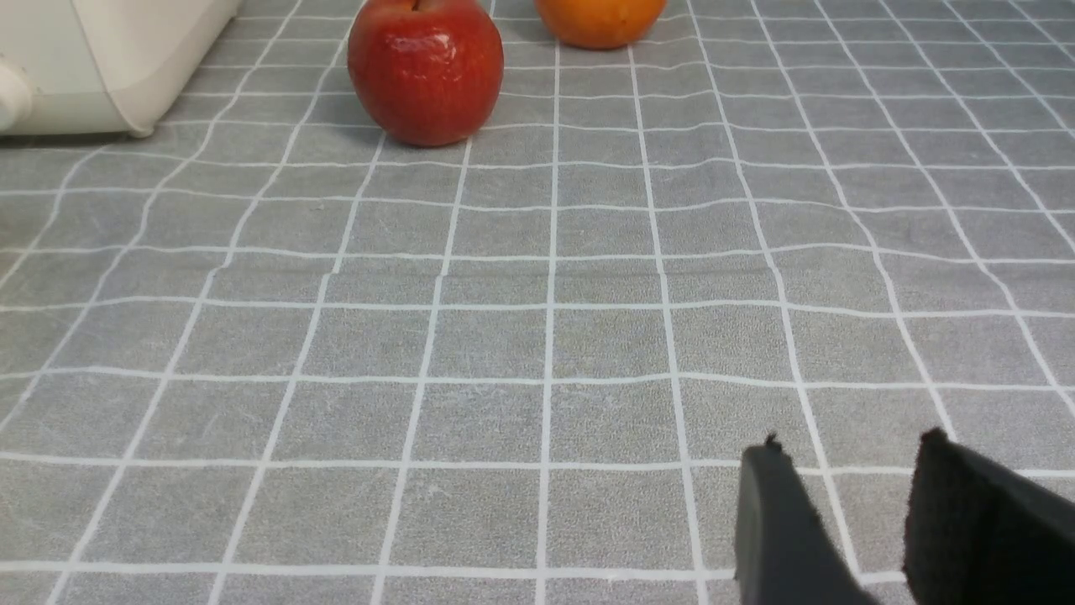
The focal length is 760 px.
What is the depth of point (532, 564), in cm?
23.6
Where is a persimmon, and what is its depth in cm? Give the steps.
Pixel: (614, 30)
Edge pixels: (545, 24), (652, 24)
Span in the image = 652 - 545 = 107 px
Real span ≈ 7.0 cm
Distance from the camera = focal length · real span / span in the image = 760 · 7.0 / 107 = 49.7 cm
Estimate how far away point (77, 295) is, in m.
0.328
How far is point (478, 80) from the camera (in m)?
0.392
